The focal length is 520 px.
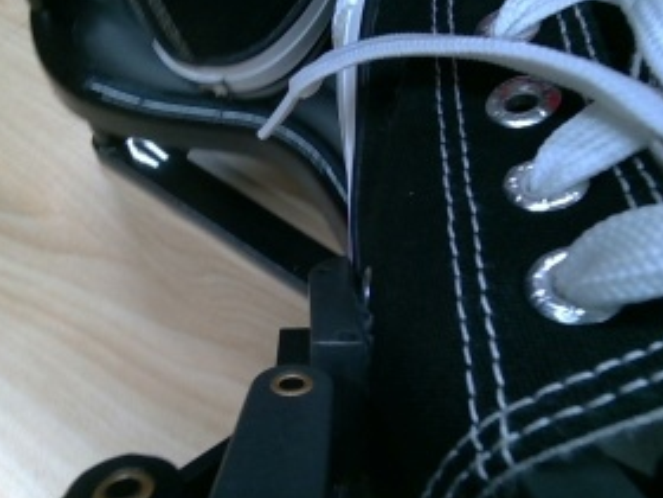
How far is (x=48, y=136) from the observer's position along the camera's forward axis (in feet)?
1.04

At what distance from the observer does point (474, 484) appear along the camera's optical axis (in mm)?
60

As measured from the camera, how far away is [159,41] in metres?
0.17

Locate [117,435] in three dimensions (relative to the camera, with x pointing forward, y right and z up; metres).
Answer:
(0.252, -0.107, -0.093)

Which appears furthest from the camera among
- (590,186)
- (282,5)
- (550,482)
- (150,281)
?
(150,281)

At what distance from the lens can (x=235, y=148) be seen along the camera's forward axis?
0.21 meters

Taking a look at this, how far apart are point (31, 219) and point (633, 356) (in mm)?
314

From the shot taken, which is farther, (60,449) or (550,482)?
(60,449)

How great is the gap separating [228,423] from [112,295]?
0.10 meters

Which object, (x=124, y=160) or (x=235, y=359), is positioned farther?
(x=124, y=160)

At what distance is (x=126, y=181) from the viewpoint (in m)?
0.31

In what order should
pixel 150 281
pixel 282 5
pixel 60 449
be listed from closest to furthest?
1. pixel 282 5
2. pixel 60 449
3. pixel 150 281

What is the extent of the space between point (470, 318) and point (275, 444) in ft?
0.10

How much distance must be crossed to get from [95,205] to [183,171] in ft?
0.18

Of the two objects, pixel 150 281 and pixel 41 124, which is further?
pixel 41 124

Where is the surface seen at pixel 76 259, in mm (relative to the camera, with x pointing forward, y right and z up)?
(287, -144, -6)

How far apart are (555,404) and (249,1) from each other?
0.504 feet

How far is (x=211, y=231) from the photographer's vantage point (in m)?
0.30

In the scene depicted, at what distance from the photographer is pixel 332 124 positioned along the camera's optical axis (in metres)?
0.20

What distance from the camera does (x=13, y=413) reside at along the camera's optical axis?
251 millimetres

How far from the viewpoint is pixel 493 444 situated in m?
0.06

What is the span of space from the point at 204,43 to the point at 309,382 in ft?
0.45

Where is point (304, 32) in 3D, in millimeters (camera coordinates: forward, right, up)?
(178, -9, 75)
